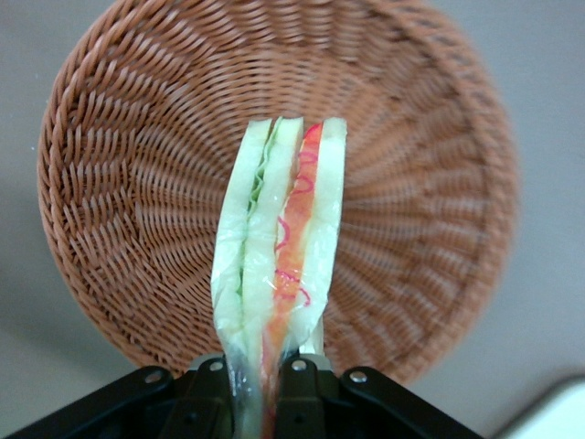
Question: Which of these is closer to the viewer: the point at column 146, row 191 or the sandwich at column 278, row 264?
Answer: The sandwich at column 278, row 264

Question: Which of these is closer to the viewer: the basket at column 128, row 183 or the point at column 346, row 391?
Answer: The point at column 346, row 391

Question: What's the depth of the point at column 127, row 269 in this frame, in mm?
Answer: Approx. 269 millimeters

